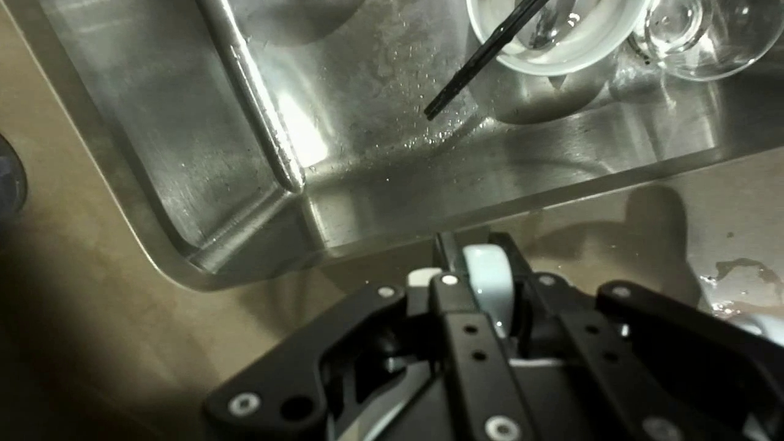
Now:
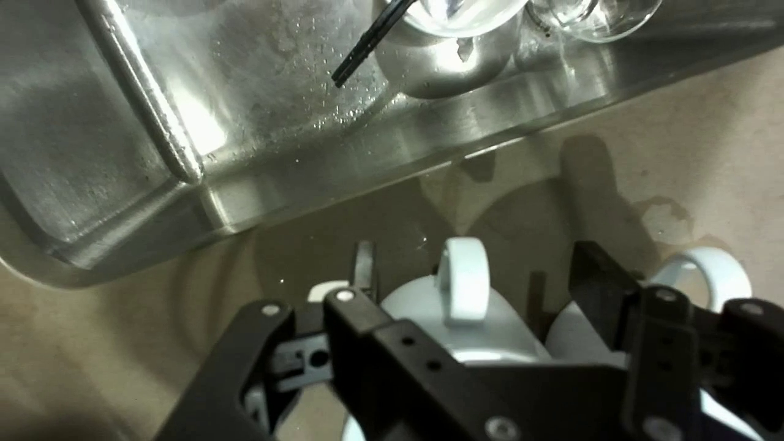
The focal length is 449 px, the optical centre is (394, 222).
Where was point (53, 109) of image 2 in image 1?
[192, 133]
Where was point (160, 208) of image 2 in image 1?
[269, 216]
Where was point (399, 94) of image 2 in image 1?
[488, 118]
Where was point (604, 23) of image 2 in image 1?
[711, 54]
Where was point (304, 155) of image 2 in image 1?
[394, 173]
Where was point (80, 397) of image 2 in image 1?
[203, 376]
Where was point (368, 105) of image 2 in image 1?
[457, 127]
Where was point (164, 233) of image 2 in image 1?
[272, 242]
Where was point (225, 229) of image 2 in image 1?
[327, 250]
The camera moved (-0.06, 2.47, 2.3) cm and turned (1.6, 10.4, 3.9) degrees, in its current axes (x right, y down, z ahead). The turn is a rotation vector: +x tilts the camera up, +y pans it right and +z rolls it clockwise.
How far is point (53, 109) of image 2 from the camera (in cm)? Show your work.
Same point in image 1: (192, 133)
Lens distortion: small
With the camera's turn undone = (192, 133) rotated by (-1.6, -10.4, -3.9) degrees = (79, 155)
Shift in y = 155 - 109 = 46 px
Pixels from centre = 155 - 222 = -67 px
Depth = (focal length * move down - pixels from centre * move ahead) / shift = (449 * 2.47 - (-67) * 2.3) / 46 = (1109.03 - (-154.1)) / 46 = 1263.13 / 46 = 27.5 cm
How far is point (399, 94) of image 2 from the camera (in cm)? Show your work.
Same point in image 1: (488, 118)
Lens distortion: small
With the camera's turn undone = (488, 118) rotated by (-1.6, -10.4, -3.9) degrees = (398, 130)
Shift in y = 130 - 94 = 36 px
Pixels from centre = 130 - 222 = -92 px
Depth = (focal length * move down - pixels from centre * move ahead) / shift = (449 * 2.47 - (-92) * 2.3) / 36 = (1109.03 - (-211.6)) / 36 = 1320.63 / 36 = 36.7 cm
